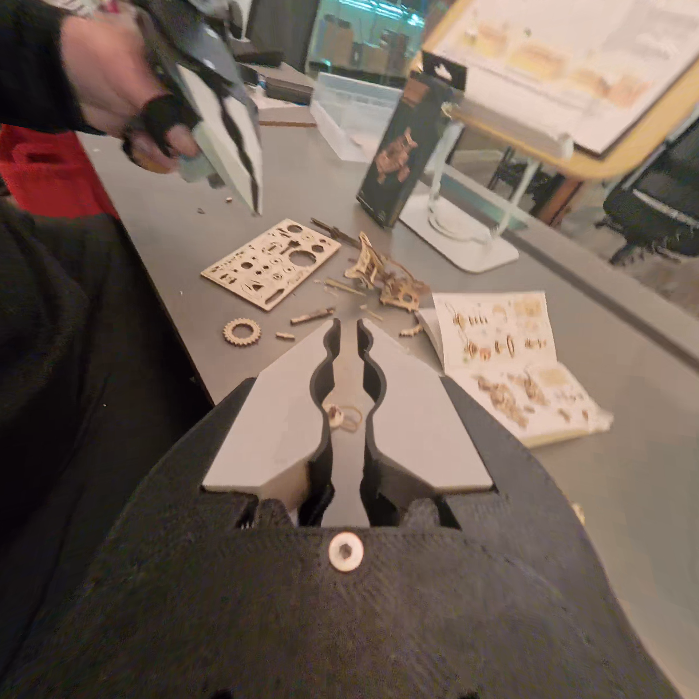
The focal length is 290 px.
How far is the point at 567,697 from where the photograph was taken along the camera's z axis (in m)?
0.04

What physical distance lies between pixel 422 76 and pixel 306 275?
0.31m

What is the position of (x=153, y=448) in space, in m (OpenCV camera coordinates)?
(-0.148, 0.075, 0.222)

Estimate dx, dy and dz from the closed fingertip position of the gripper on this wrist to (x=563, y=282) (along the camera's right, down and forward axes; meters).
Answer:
(0.363, -0.099, 0.347)

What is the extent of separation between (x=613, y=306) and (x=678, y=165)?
1.88 metres

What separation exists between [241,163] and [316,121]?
2.217 ft

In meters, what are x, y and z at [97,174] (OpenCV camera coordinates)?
(-0.344, -0.239, 0.400)

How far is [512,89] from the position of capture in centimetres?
38.0

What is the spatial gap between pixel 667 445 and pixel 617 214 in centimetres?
174.7

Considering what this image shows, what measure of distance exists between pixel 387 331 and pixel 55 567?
0.31m

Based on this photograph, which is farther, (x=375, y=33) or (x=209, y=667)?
(x=375, y=33)

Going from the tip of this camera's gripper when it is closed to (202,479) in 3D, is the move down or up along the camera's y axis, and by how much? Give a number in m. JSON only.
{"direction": "down", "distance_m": 0.043}

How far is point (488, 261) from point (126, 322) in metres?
0.50

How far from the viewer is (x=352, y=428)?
249 mm

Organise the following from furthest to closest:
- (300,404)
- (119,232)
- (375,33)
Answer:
(375,33) > (119,232) > (300,404)

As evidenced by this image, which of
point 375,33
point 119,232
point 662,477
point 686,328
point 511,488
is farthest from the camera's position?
point 375,33

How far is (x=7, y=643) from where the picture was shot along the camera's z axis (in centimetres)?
16.1

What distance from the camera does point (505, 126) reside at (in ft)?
1.22

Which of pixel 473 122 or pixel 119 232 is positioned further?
pixel 473 122

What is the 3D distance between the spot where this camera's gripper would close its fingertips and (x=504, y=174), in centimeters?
226.4

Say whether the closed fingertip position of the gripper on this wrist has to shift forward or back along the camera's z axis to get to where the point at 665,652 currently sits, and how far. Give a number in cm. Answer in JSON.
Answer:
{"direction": "forward", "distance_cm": 4.4}

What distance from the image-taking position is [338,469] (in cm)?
22.5

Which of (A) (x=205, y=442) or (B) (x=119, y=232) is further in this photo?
(B) (x=119, y=232)

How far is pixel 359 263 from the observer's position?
315mm

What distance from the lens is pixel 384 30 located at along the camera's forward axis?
13.646 feet

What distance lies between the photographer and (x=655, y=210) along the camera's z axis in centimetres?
144.9

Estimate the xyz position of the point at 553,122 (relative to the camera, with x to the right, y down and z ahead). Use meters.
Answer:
(0.248, -0.275, 0.356)
